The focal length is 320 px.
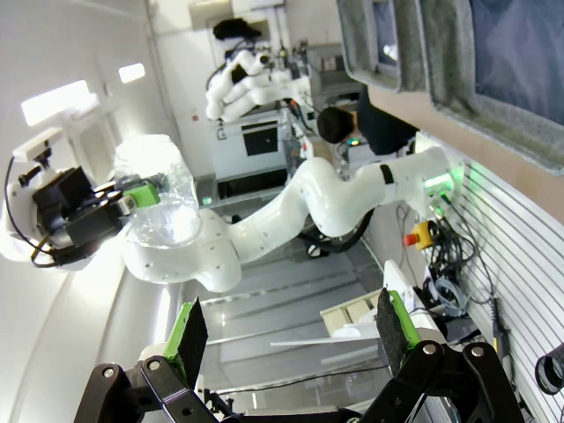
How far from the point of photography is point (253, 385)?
298.0cm

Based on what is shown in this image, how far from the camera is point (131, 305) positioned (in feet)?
8.353

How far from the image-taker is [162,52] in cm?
464.6

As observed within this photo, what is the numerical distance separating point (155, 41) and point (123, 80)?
1793mm

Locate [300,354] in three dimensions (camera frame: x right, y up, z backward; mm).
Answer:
(209, -1401, -3192)

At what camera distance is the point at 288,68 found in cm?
219.5

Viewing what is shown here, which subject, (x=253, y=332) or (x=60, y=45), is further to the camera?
(x=253, y=332)

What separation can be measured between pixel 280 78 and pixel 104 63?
2.230m

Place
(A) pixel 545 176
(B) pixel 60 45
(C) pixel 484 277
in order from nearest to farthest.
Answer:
1. (A) pixel 545 176
2. (C) pixel 484 277
3. (B) pixel 60 45

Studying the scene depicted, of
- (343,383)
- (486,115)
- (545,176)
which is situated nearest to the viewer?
(545,176)

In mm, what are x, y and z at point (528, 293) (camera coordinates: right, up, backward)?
(542, -156, -542)

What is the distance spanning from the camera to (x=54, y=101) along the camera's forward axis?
1957 mm

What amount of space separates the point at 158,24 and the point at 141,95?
68.02 inches

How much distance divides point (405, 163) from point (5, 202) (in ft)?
2.747

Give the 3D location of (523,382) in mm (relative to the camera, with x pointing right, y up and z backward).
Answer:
(595, -396, -550)

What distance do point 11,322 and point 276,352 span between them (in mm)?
2615

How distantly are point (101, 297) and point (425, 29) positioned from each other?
8.214 feet

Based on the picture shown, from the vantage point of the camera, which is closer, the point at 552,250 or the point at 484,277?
the point at 552,250

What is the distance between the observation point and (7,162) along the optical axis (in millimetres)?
1418

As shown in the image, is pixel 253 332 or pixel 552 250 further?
pixel 253 332

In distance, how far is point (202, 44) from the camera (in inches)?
185.16

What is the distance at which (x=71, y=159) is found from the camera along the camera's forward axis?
2142 millimetres

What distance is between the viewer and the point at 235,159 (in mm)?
5247
